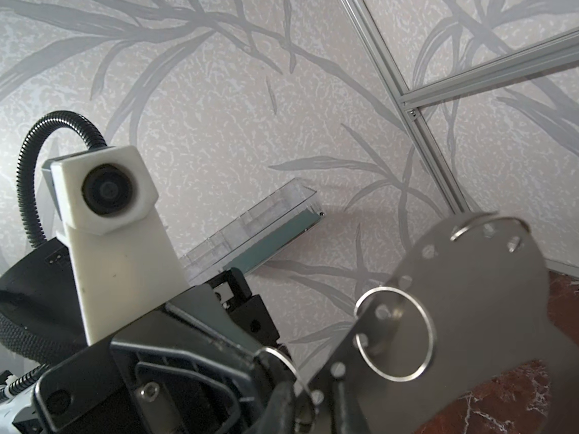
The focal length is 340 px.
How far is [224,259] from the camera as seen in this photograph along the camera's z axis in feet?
2.265

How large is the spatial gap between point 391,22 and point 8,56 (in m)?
0.712

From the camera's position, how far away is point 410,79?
0.729 metres

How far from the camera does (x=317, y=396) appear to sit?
0.318 ft

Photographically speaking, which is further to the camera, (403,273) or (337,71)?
(337,71)

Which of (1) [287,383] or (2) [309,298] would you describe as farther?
(2) [309,298]

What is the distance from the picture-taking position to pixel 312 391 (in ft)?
0.322

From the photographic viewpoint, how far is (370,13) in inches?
28.29

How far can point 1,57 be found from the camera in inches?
24.31

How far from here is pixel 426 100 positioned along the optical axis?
0.684 meters

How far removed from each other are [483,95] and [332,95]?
306 mm

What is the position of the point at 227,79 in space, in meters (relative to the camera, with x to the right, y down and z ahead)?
(-0.125, -0.266, 0.703)

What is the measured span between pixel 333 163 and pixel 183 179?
1.064ft

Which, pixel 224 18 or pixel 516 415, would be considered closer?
pixel 516 415

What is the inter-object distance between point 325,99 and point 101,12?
0.454m

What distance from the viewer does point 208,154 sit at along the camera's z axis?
28.11 inches

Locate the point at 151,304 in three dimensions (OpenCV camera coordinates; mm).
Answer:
(-67, 40, 175)
